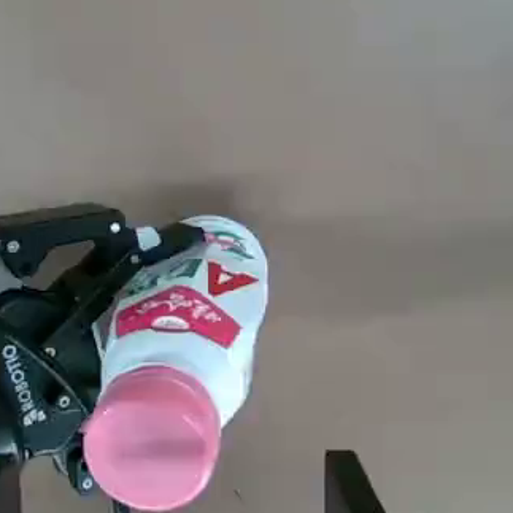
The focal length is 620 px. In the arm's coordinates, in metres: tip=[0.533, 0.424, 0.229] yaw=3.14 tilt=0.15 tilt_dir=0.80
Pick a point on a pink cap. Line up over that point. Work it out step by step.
Pink cap: at (153, 440)
Where the gripper would land: (191, 414)
Gap right in the image ≈ -0.011 m
Gap up in the image ≈ -0.007 m
Image right, in the arm's axes = (cos(yaw), sin(yaw)) = (cos(3.14), sin(3.14)) = (-1.000, 0.002)
Image up, in the arm's axes = (-sin(yaw), cos(yaw)) = (-0.002, -1.000)
Move = gap right × image right + gap up × image up = -0.011 × (-1.000, 0.002) + (-0.007) × (-0.002, -1.000) = (0.011, 0.007) m
Target = tip + move = (0.533, 0.424) + (0.011, 0.007) = (0.544, 0.431) m
Distance to move = √(0.011² + 0.007²) = 0.013 m
Lined up to begin with (within 0.02 m)? 0.013 < 0.02, so yes
